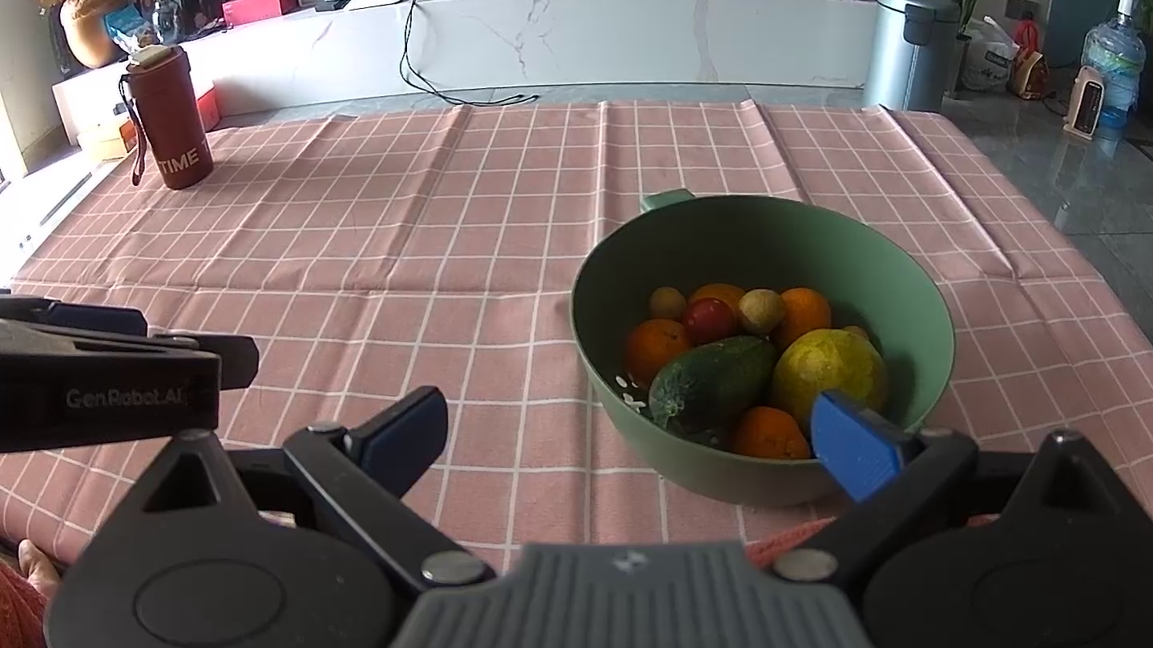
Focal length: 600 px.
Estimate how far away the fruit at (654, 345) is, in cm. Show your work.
Actual span ≈ 3.9 cm
Edge pixels: (627, 371), (679, 322)
Span in the image = √((679 - 627)² + (371 - 322)²) = 71 px
Depth = focal length × actual span / span in the image = 600 × 3.9 / 71 = 33.0 cm
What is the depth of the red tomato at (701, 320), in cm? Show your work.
Actual span ≈ 2.9 cm
Edge pixels: (684, 326), (734, 311)
Span in the image = √((734 - 684)² + (326 - 311)²) = 52 px
Depth = focal length × actual span / span in the image = 600 × 2.9 / 52 = 33.5 cm
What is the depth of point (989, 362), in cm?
34.9
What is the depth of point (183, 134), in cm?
52.1
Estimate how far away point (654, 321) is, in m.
0.335
